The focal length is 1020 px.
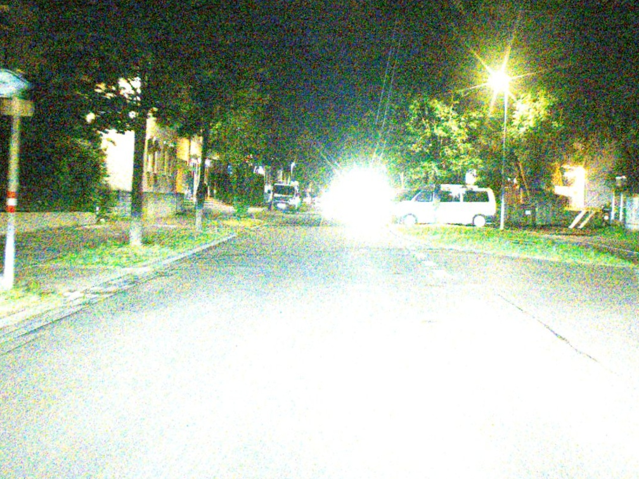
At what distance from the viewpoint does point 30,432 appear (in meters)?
6.59

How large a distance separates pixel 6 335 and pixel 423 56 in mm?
34494

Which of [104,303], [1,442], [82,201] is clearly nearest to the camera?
[1,442]

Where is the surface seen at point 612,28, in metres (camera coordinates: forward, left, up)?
(36.53, -10.69, 7.33)

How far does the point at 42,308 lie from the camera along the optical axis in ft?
42.0

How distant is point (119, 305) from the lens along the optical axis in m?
13.8

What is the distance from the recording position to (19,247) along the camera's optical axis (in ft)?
76.8

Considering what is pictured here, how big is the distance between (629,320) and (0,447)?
28.2 feet

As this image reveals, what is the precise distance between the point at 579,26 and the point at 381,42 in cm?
1176

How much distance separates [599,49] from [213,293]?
2499 cm

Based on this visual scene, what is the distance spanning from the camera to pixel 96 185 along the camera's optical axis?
35988 mm

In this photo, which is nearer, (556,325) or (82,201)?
(556,325)

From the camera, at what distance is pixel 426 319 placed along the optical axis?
41.9ft

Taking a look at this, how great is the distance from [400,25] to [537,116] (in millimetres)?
7758

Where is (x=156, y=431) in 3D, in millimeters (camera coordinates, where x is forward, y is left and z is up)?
(6651, 1029, -1165)

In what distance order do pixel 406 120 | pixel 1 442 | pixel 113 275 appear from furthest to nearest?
pixel 406 120
pixel 113 275
pixel 1 442

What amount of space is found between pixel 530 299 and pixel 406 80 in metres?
35.3

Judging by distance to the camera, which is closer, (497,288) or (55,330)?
(55,330)

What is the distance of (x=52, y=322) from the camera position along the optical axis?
12.1m

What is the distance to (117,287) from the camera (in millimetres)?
16327

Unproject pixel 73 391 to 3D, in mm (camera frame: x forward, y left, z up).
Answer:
(7908, 1855, -1087)

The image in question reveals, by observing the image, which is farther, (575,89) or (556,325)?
(575,89)

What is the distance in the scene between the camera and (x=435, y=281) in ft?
60.3
